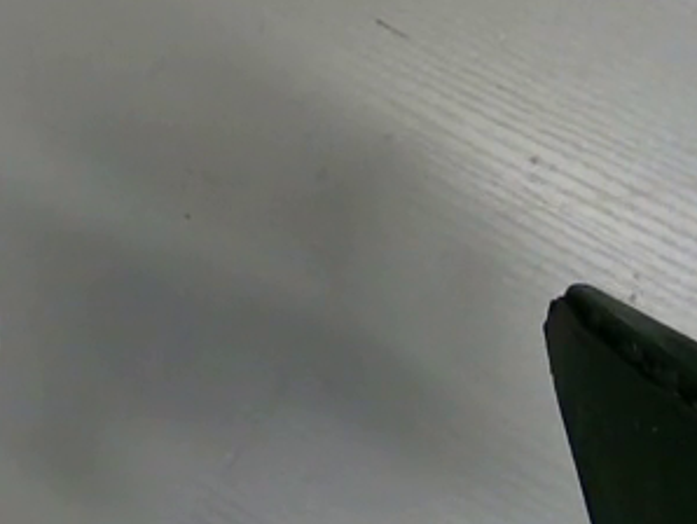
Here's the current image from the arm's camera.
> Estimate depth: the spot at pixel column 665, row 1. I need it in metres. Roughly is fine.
0.24 metres
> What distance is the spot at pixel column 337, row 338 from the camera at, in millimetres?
251 millimetres
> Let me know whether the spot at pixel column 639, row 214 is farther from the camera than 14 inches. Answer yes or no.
no
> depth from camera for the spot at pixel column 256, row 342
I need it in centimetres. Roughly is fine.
25 centimetres
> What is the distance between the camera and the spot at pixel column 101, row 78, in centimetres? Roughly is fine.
25 centimetres
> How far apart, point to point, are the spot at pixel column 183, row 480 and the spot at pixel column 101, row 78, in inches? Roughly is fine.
4 inches
